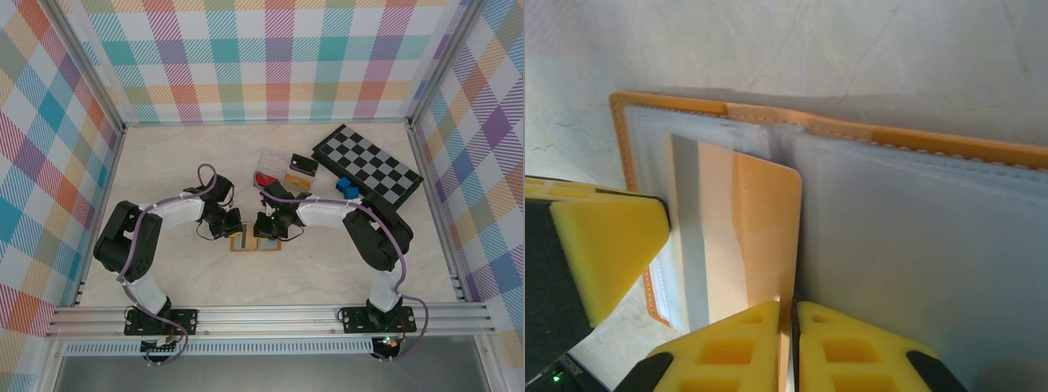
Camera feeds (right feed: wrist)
Taken left-right from the claw, the card holder @ (917,245) is located 1.0 inches to the right.
Taken left-right from the claw, the orange-yellow card @ (746,237) is located 0.5 inches to the left.
Measured along the approach axis, the fingertips are short of the orange-yellow card @ (746,237) by 0.3 inches.
In the end effector frame, the vertical misalignment between the approach axis and the card holder @ (917,245) is 1.4 inches up.
